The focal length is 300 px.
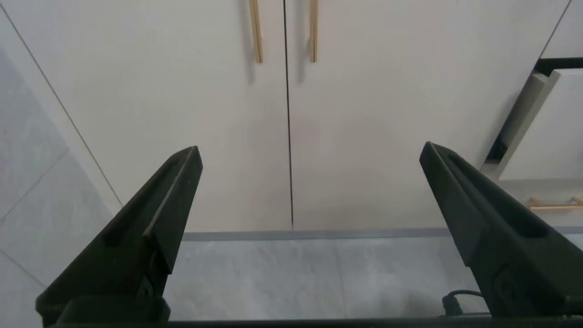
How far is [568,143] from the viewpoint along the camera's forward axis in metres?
0.516

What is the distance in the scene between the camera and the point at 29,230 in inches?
18.42

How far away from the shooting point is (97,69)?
1.371 ft

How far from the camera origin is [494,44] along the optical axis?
40.0cm

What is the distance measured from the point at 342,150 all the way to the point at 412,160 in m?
0.132

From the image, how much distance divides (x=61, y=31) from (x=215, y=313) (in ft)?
1.990

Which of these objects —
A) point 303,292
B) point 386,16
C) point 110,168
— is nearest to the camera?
point 386,16

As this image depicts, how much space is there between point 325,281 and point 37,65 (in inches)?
26.55

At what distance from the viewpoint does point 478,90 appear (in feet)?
1.460

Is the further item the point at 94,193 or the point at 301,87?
the point at 94,193

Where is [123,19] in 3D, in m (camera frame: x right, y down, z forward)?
(-0.209, -0.186, 0.374)

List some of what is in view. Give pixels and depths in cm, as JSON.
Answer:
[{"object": "cabinet doors", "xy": [291, 109], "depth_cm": 46.0}]

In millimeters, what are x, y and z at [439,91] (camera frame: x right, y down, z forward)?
(224, -113, 444)

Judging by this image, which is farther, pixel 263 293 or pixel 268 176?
pixel 263 293

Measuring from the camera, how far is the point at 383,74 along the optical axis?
42.4cm

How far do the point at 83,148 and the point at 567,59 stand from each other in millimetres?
778

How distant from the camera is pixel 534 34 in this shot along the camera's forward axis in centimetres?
39.2

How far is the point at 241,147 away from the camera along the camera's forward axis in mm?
506
